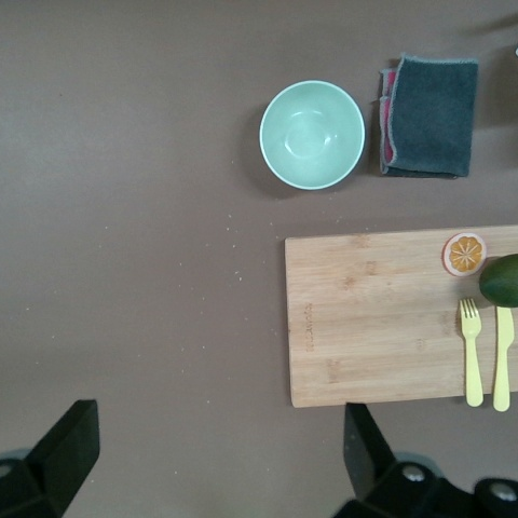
The gripper is lined up with the blue bowl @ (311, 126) once it moves nine centimetres right and eighteen centimetres up.
The straight-line distance between the gripper tips and the wooden cutting board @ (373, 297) is forty-two centimetres.
The camera's distance to the blue bowl comes out to fifty-one centimetres.
